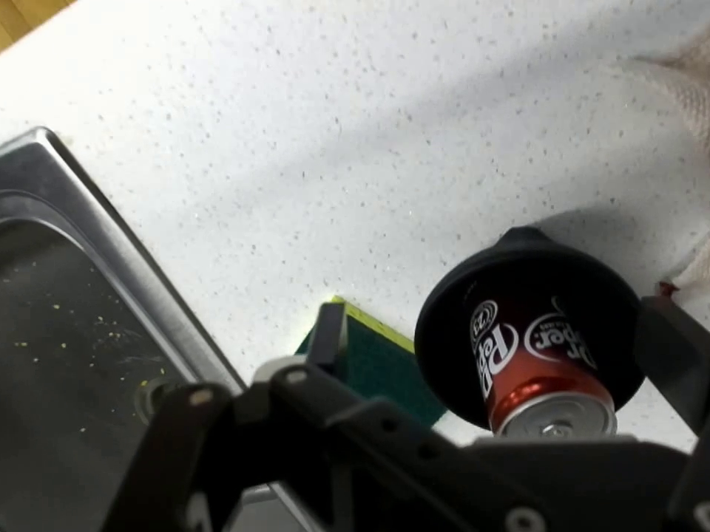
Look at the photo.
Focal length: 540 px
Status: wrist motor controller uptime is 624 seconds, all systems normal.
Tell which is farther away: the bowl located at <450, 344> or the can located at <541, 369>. bowl
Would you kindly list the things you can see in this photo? Soda can, black bowl, sponge, sink, countertop, gripper
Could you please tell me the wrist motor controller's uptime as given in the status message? The wrist motor controller's uptime is 624 seconds.
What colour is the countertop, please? White with grey speckles
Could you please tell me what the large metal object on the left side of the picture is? A sink
